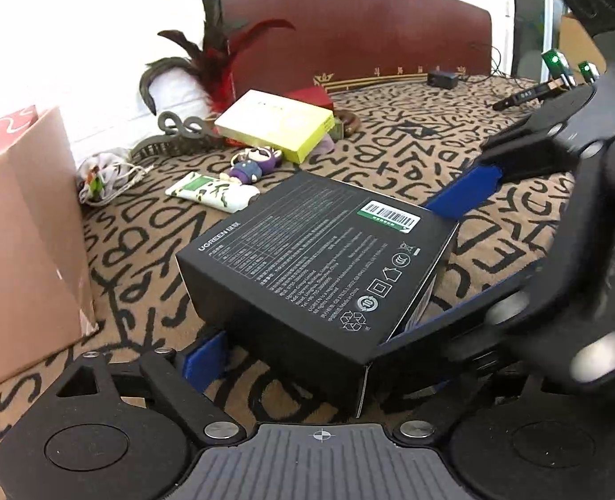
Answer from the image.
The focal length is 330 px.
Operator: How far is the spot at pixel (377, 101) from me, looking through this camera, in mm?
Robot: 518 mm
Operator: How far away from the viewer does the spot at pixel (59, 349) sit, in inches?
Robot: 6 in
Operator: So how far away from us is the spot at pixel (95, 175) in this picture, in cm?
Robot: 26 cm
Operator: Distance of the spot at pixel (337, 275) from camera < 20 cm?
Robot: Yes
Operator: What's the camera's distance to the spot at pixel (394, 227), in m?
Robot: 0.15 m
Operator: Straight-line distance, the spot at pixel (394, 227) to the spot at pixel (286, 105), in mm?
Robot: 249 mm
